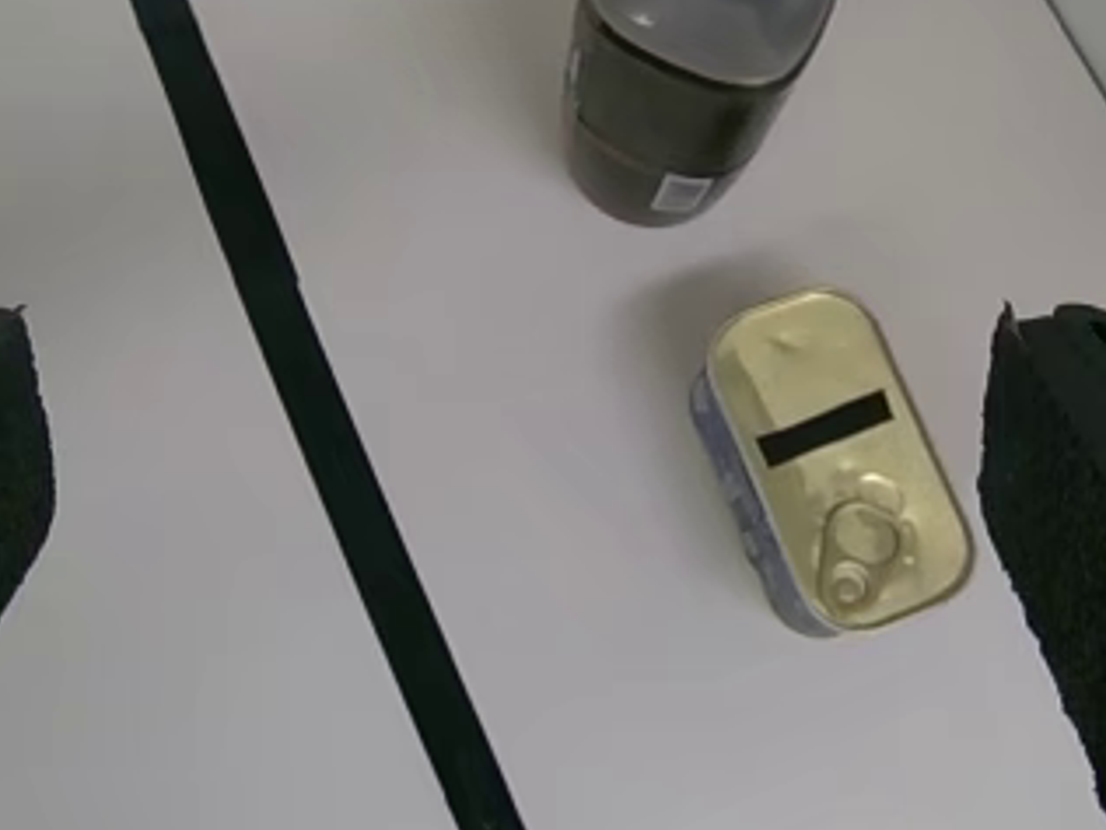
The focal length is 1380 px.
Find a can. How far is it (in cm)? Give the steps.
Position in the image: (848, 516)
Opposite edges: (752, 309), (895, 620)
Apparent span = sqrt((895 - 752)^2 + (620 - 309)^2) = 342 px
Actual span: about 10.0 cm
Distance from the camera = focal length * actual span / apparent span = 1380 * 10.0 / 342 = 40.4 cm
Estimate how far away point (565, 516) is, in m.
0.437
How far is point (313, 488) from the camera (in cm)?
42.9
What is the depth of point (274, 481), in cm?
42.9
